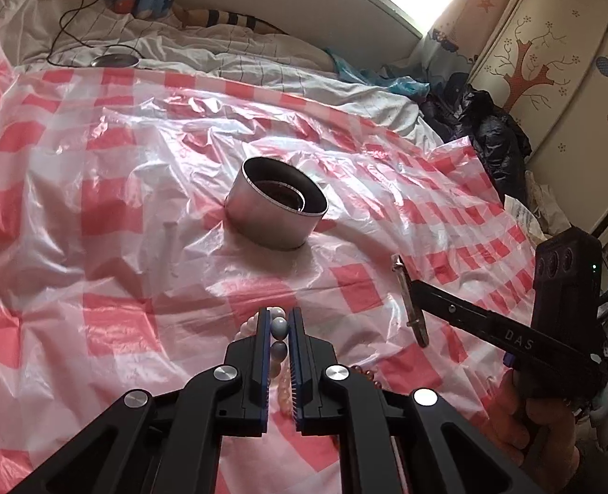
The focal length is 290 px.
If I'm looking through this camera, how far away is the surface at (332, 220)? Answer in millimetres. Digits only. 349
Need the camera-distance difference: the surface at (307, 154) minus the surface at (96, 336). Answer in millimetres. Digits only. 314
How far is the surface at (113, 226) from where the picture was taken? Answer in millimetres. Digits only. 192
